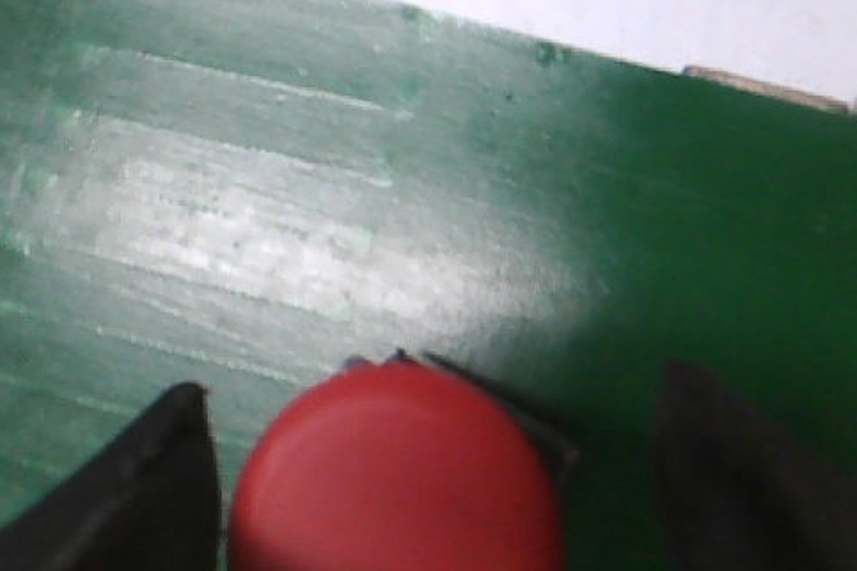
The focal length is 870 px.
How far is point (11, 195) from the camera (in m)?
0.192
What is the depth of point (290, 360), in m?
0.178
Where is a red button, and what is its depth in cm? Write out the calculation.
Pixel: (396, 511)
Edge pixels: (233, 506), (556, 506)
Span in pixels = 556 - 233 = 323 px
Physical span: about 3.6 cm
Depth = focal length * physical span / span in pixels = 870 * 3.6 / 323 = 9.7 cm
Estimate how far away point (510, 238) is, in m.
0.176
